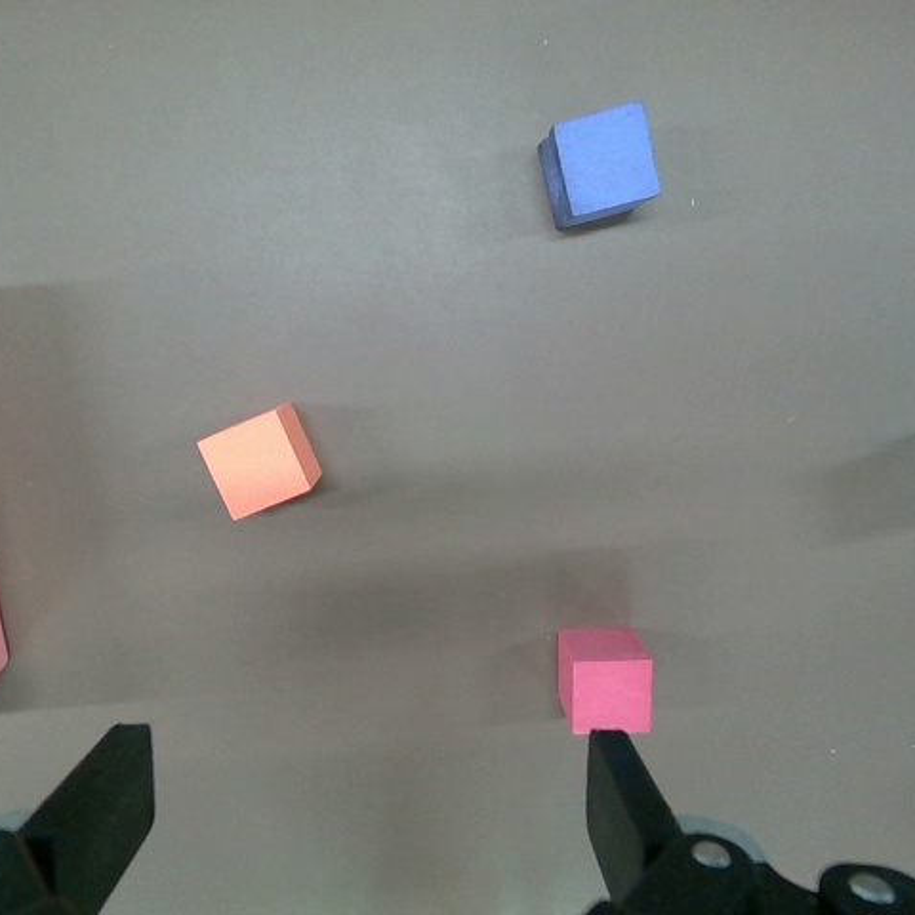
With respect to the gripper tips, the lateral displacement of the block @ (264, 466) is 9.5 cm to the left.
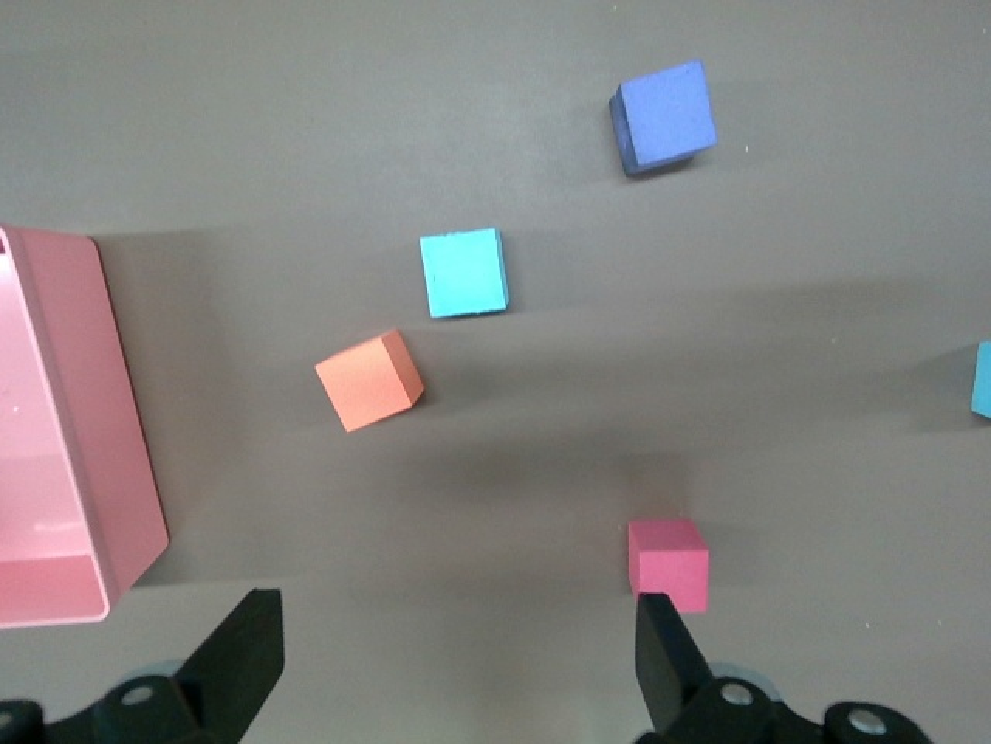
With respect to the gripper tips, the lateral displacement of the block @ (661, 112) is 12.4 cm to the right.
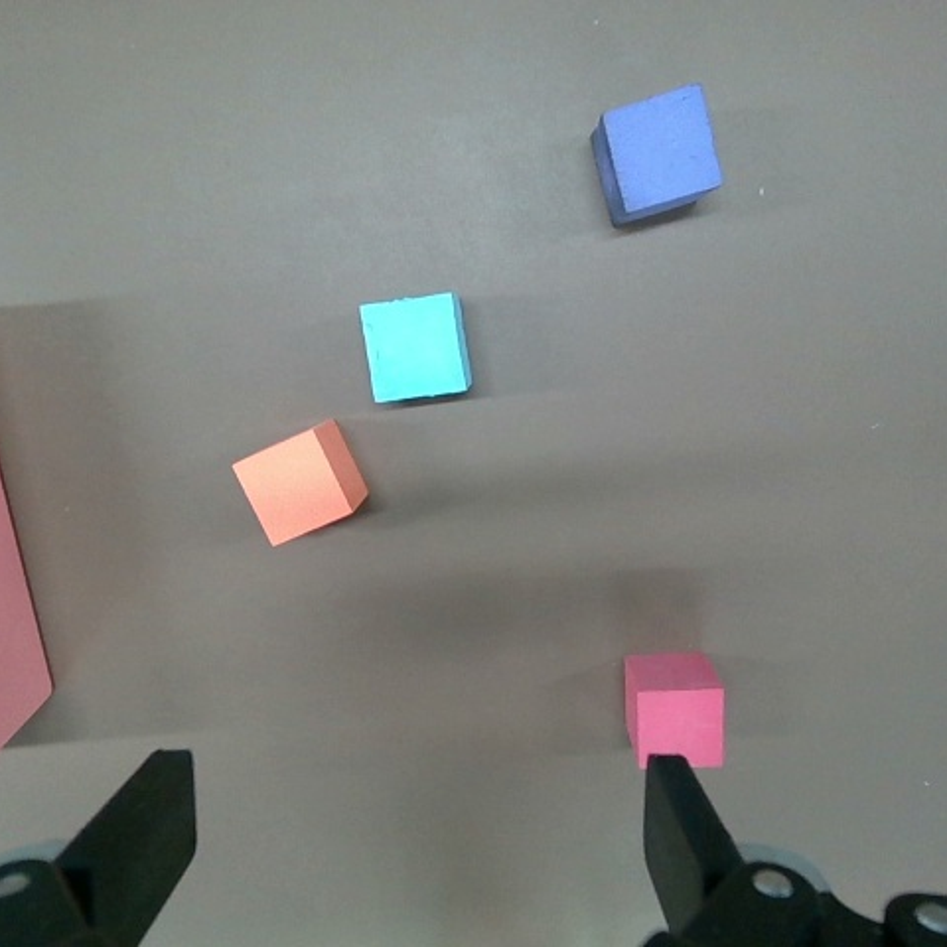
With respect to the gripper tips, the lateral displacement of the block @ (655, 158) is 11.6 cm to the right.
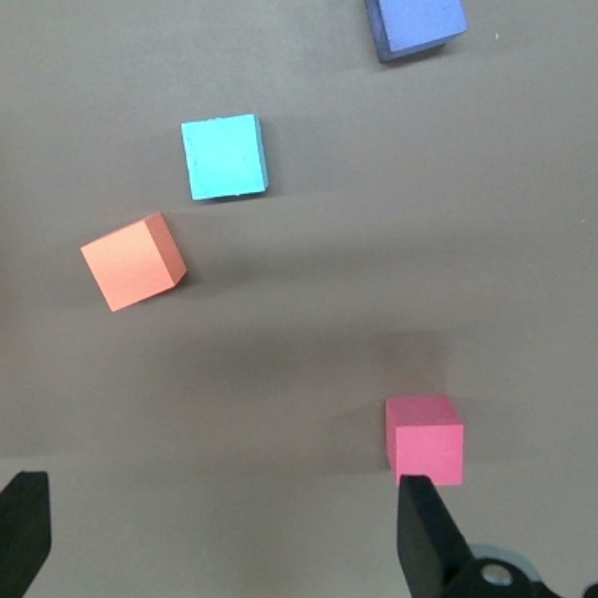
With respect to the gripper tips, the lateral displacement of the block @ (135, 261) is 9.6 cm to the left.
